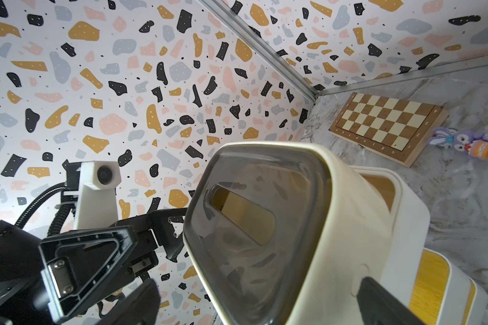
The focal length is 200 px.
> Which direction, left or right, aligns the end effector with the small purple toy located at (464, 143)?
right
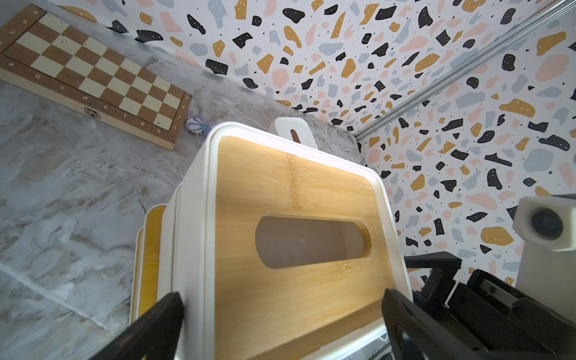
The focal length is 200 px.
> Which direction, left or right, aligns the end effector with the chessboard located at (93, 71)?
left
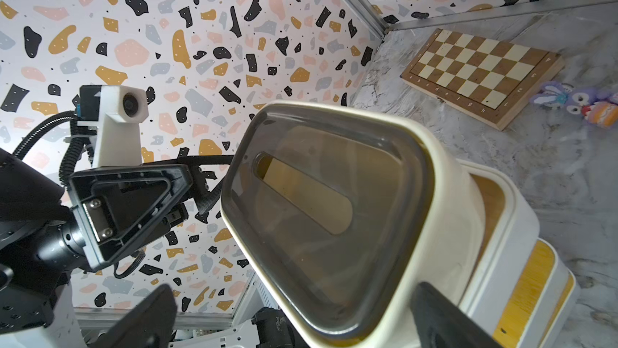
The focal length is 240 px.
> Which direction, left or right, aligns the end effector with the wood lid located at (492, 205)?
right
